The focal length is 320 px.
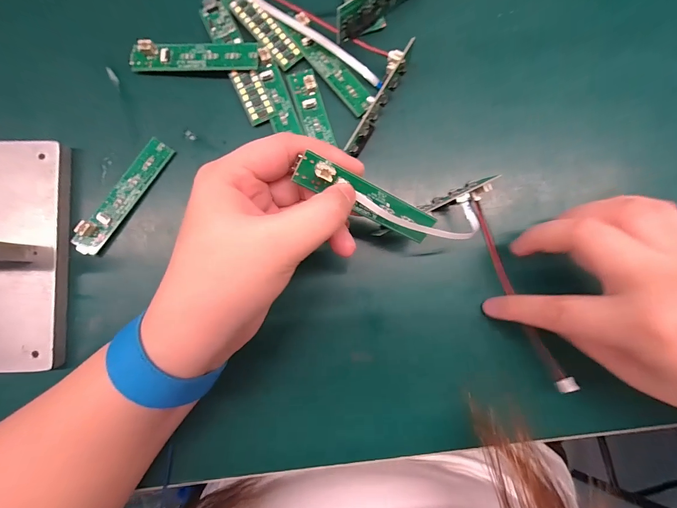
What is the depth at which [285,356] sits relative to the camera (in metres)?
0.20

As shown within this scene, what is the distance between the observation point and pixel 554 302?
0.17 meters

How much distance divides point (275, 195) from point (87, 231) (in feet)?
0.41

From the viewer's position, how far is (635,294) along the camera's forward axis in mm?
142

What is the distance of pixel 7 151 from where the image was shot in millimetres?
194

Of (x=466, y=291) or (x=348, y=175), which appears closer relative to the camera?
(x=348, y=175)

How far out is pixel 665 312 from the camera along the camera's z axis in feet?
0.45

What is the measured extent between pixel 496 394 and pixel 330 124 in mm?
200

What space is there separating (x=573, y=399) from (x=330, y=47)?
0.846 feet

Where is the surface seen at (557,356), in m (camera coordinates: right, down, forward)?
(0.131, 0.062, 0.193)

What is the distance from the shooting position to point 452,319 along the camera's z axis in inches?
8.43

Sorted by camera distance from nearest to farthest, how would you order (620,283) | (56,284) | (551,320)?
1. (620,283)
2. (551,320)
3. (56,284)

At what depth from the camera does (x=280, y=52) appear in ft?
0.70

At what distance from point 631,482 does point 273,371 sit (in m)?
1.03

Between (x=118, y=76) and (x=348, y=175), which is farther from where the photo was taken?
(x=118, y=76)

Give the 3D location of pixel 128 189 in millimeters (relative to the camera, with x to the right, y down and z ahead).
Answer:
(-134, -41, 206)

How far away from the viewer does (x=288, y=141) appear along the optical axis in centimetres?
15.4

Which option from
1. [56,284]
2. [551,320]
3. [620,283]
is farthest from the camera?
[56,284]

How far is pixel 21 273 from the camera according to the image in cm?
19.3

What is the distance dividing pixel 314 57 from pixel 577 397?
263 mm

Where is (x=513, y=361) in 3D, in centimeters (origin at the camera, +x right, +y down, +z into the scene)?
(10.8, 6.7, 20.0)

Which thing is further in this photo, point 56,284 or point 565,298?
point 56,284

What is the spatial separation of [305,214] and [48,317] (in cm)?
17.8
